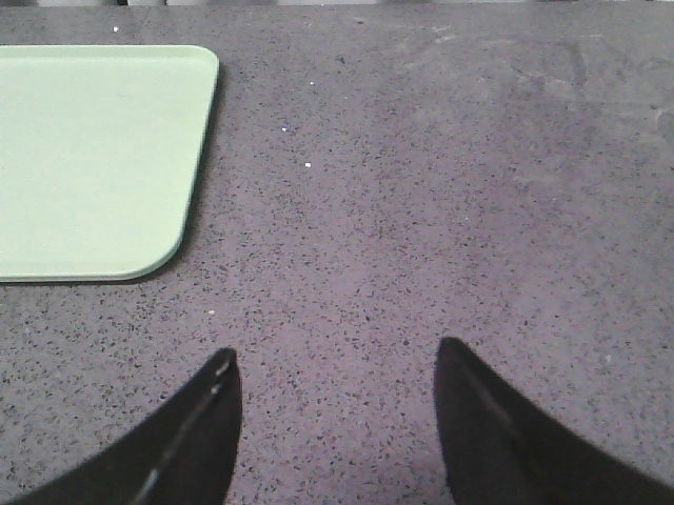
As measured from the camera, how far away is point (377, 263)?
13.34 inches

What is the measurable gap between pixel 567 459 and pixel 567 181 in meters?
0.358

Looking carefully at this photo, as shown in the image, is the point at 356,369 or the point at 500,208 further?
the point at 500,208

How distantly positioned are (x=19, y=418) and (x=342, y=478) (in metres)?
0.171

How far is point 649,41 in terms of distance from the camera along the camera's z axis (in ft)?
1.704

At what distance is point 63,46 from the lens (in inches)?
19.01

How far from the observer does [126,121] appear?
428 mm

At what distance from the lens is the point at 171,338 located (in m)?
0.303

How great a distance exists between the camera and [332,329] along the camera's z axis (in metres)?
0.307

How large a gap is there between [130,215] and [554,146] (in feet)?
1.070

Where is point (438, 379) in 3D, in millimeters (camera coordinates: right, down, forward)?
(22, 30, 110)

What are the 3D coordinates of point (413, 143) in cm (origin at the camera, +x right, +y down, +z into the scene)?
(6.4, -7.8, 41.8)

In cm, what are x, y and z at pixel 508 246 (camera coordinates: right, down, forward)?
(11.7, 0.4, 34.8)

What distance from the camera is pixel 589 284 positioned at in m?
0.328

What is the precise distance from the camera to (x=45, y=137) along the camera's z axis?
0.411 meters

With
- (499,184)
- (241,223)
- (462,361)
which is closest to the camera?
(462,361)

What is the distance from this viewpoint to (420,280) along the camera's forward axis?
0.330 meters

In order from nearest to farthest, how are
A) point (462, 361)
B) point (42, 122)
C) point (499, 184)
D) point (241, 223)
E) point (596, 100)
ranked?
point (462, 361)
point (241, 223)
point (499, 184)
point (42, 122)
point (596, 100)

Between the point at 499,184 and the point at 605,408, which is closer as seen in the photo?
the point at 605,408

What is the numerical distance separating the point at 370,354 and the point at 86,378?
0.157 meters

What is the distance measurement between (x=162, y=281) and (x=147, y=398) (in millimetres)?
77

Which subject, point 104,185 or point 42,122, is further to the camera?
point 42,122
